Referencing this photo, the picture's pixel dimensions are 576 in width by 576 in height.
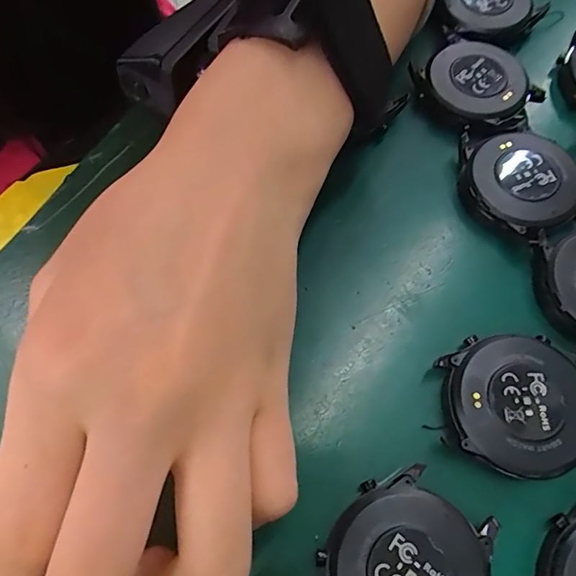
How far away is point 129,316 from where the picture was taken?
10.6 centimetres

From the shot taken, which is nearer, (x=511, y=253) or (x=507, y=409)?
(x=507, y=409)

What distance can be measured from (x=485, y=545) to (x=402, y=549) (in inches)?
0.97

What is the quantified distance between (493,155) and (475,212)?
0.080 ft

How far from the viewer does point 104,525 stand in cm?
9.6

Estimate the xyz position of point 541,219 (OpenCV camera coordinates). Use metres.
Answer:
(0.092, -0.025, 0.170)

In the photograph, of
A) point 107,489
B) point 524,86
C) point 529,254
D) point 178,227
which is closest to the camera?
point 107,489

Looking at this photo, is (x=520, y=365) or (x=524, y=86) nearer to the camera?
(x=520, y=365)

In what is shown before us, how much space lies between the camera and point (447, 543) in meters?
0.131

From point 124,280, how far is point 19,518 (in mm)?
56

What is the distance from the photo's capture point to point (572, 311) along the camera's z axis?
15.8cm

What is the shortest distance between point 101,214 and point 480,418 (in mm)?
129

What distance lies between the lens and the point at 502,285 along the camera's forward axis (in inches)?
7.29

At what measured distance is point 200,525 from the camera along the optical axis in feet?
0.335

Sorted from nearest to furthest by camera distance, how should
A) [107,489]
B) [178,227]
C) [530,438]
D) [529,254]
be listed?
[107,489] < [178,227] < [530,438] < [529,254]

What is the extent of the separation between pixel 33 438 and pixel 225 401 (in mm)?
42

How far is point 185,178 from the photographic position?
0.423 feet

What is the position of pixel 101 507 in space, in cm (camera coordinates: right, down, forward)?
(-3.9, 4.6, 9.7)

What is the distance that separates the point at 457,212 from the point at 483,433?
0.092m

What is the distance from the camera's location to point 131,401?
0.099 meters

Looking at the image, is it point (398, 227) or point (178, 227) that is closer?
point (178, 227)

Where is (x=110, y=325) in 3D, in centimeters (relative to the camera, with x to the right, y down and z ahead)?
(-4.0, 0.8, 10.4)

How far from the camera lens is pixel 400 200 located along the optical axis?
0.696ft
